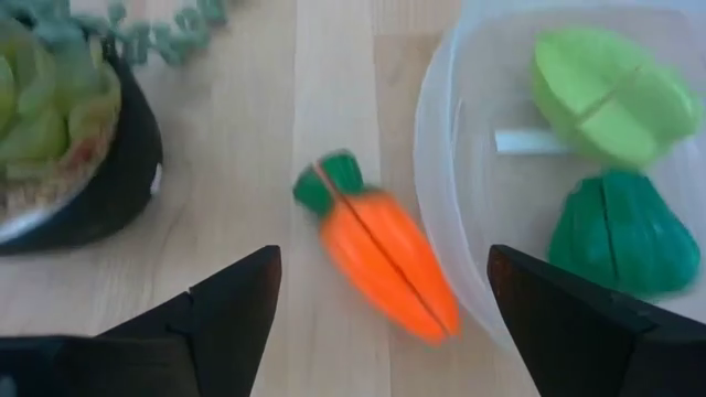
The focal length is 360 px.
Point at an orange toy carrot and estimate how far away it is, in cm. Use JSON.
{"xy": [373, 240], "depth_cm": 14.1}
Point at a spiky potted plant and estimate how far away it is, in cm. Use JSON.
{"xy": [79, 131], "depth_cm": 12.2}
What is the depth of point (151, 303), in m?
0.171
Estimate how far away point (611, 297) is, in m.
0.072
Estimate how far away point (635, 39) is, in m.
0.190
